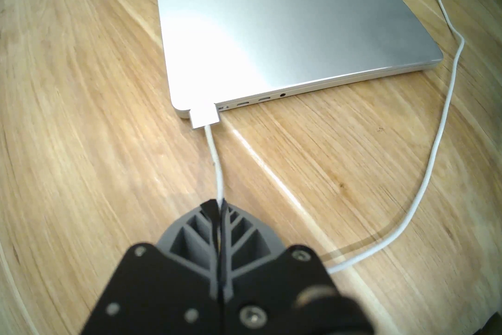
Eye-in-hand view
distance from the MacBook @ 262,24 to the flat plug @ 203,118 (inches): 3.6
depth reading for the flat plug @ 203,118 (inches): 5.5
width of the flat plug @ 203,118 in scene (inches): 0.7
